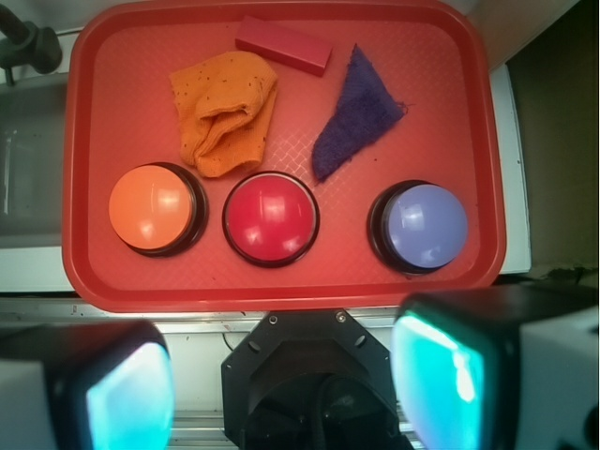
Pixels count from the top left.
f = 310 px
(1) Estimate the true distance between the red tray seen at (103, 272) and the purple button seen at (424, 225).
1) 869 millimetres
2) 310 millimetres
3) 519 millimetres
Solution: 2)
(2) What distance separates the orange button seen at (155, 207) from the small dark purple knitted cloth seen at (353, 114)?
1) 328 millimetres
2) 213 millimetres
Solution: 2)
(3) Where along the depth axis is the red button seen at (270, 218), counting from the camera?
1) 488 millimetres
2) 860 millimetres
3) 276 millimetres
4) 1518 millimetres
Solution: 3)
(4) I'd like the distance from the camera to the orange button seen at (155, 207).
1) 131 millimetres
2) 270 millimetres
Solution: 2)
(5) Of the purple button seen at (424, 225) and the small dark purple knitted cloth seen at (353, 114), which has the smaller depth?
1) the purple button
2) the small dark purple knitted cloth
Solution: 1)
